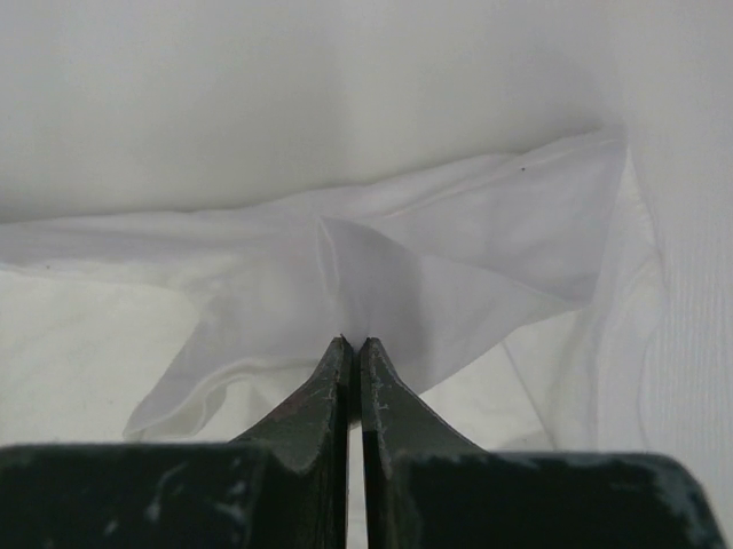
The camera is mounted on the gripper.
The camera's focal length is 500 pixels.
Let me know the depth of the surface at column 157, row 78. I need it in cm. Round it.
30

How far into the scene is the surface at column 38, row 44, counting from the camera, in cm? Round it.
31

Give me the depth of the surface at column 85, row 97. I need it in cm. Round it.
31

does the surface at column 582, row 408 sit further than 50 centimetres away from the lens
no

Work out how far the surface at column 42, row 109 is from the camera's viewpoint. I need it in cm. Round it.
31

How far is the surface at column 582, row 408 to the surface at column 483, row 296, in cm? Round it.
9

